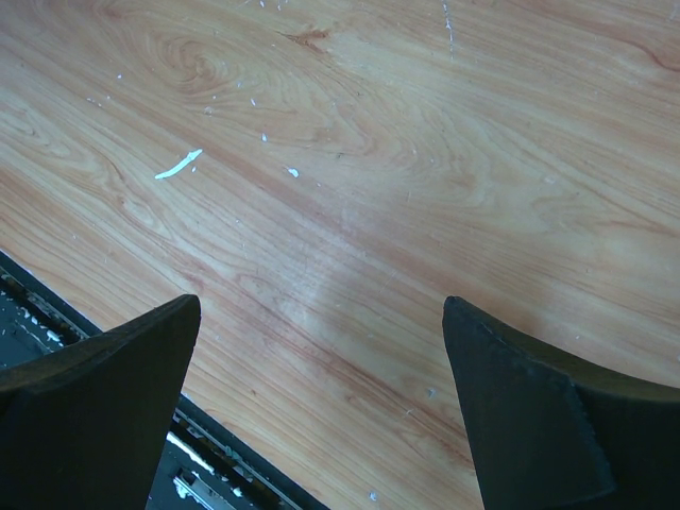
the spot at (51,37) distance from lens: 0.27 metres
camera range to the spot at (561,398): 0.07 metres
the spot at (644,148) distance from lens: 0.17 metres
